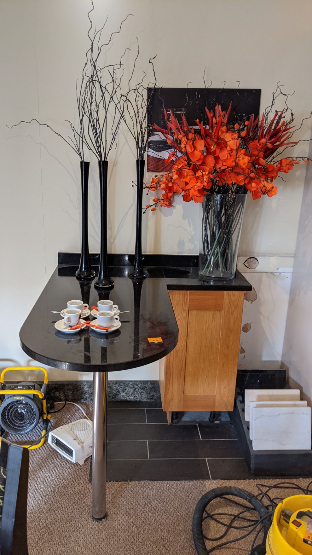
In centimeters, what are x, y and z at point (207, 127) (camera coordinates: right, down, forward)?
(28, -80, 219)

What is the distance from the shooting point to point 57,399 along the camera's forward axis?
8.30 ft

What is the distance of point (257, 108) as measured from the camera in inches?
86.2

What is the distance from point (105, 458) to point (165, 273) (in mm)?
985

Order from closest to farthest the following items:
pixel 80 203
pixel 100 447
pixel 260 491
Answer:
pixel 100 447, pixel 260 491, pixel 80 203

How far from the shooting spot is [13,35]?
205cm

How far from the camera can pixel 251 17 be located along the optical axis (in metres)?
2.08

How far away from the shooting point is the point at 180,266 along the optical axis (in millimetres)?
2375

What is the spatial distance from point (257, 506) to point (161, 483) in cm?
45

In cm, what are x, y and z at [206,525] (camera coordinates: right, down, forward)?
(21, 105, 173)

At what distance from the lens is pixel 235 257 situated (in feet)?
6.93

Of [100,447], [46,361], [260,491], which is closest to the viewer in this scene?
[46,361]

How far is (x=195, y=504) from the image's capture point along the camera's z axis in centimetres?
182

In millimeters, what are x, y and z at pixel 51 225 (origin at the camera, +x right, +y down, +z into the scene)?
(-591, -296, 2320)

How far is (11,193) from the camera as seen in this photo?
2.26 metres

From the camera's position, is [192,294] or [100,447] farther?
[192,294]

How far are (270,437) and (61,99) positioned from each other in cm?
203

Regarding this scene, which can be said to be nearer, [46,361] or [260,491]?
[46,361]

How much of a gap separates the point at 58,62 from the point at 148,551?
7.49 ft

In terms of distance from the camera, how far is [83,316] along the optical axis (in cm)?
155

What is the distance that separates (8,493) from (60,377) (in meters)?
1.80

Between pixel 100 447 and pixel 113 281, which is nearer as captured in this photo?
pixel 100 447

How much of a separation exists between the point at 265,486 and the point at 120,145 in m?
1.87
